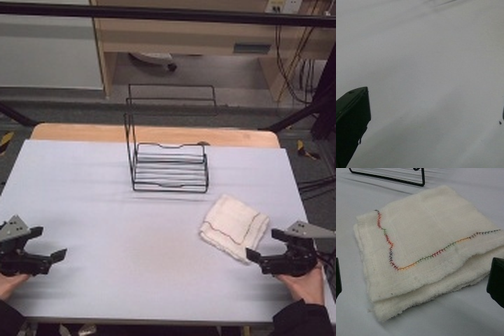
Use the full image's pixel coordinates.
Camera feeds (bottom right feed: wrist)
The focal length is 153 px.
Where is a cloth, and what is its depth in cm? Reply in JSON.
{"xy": [433, 248], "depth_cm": 15.2}
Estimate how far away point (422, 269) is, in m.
0.142
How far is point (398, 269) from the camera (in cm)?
14.8
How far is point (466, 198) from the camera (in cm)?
21.3
